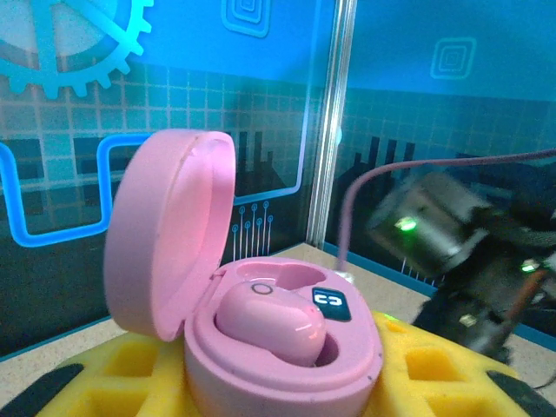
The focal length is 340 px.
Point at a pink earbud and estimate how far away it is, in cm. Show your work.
Location: (271, 323)
Edge pixels: (223, 297), (324, 342)
Span in the image = sqrt((324 - 223)**2 + (342 - 297)**2) = 111 px
True span ~ 2.0 cm
Depth = focal length * true span / span in the image = 340 * 2.0 / 111 = 6.1 cm
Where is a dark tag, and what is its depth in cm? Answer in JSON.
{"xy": [331, 303], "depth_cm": 7.5}
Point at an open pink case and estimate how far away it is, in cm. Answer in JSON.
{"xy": [278, 390], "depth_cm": 5.0}
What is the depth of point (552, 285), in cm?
22.5
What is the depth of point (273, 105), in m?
0.726
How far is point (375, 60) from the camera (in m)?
0.758
